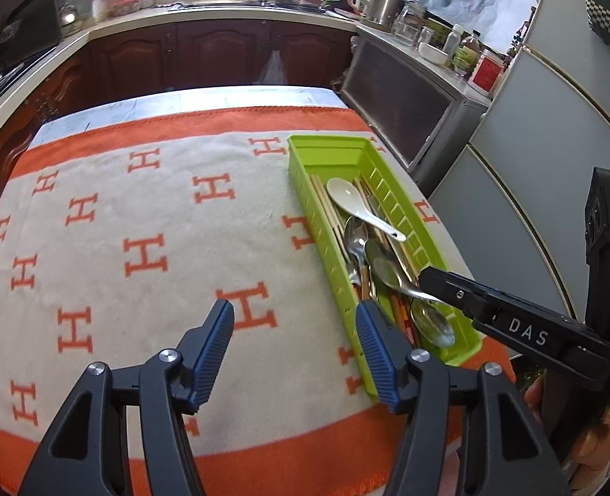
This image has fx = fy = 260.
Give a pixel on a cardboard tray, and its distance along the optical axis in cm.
Not in frame.

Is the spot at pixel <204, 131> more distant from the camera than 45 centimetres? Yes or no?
No.

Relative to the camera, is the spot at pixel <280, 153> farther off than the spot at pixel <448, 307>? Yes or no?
Yes.

